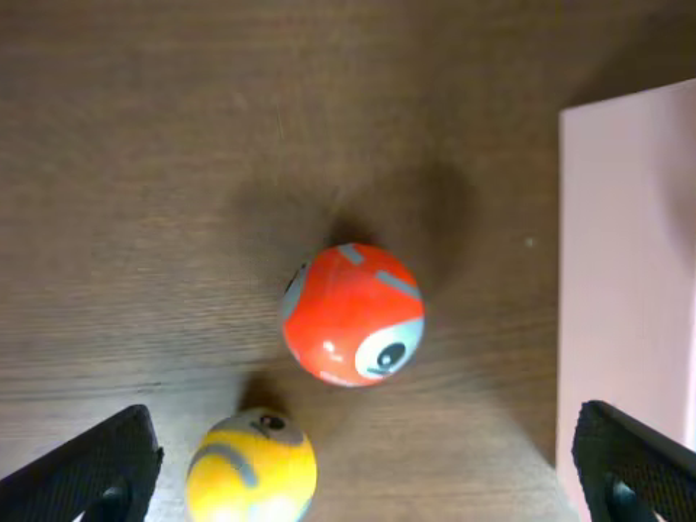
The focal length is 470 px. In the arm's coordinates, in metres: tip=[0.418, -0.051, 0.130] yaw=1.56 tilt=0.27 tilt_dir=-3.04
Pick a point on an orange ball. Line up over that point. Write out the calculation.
Orange ball: at (351, 312)
Spot straight below the gripper: (375, 313)
Error right in the picture ≈ -0.009 m
Error up in the picture ≈ 0.001 m
Picture right, in the arm's axes = (cos(yaw), sin(yaw)) = (cos(1.56), sin(1.56)) = (0.011, 1.000)
Picture up, in the arm's axes = (-sin(yaw), cos(yaw)) = (-1.000, 0.011)
Move = error right × picture right + error up × picture up = -0.009 × (0.011, 1.000) + 0.001 × (-1.000, 0.011) = (-0.001, -0.009) m
Goal = tip + move = (0.418, -0.051) + (-0.001, -0.009) = (0.417, -0.060) m
Distance to move = √((-0.001)² + (-0.009)²) = 0.009 m
Lined up before the move (within 0.02 m)? 0.009 < 0.02, so yes
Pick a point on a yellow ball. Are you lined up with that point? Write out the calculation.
Yellow ball: at (251, 477)
Spot straight below the gripper: (375, 313)
Error right in the picture ≈ -0.051 m
Error up in the picture ≈ -0.075 m
Picture right, in the arm's axes = (cos(yaw), sin(yaw)) = (cos(1.56), sin(1.56)) = (0.011, 1.000)
Picture up, in the arm's axes = (-sin(yaw), cos(yaw)) = (-1.000, 0.011)
Move = error right × picture right + error up × picture up = -0.051 × (0.011, 1.000) + (-0.075) × (-1.000, 0.011) = (0.074, -0.052) m
Goal = tip + move = (0.418, -0.051) + (0.074, -0.052) = (0.492, -0.103) m
Distance to move = √(0.074² + (-0.052)²) = 0.090 m
Lined up (within 0.02 m)? 0.090 ≥ 0.02, so no
